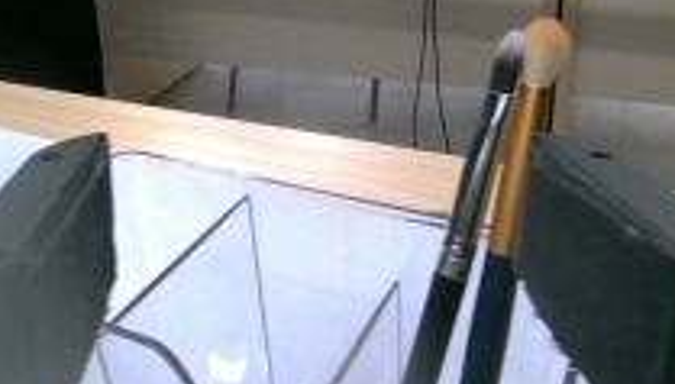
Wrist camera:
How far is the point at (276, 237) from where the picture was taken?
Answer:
roughly 18.8cm
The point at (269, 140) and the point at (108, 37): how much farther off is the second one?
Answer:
roughly 136.4cm
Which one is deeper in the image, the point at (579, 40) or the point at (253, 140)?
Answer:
the point at (579, 40)
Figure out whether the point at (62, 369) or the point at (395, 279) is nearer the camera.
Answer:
the point at (62, 369)
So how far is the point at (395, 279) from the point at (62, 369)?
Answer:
roughly 11.2cm
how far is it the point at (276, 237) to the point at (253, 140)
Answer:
roughly 27.5cm
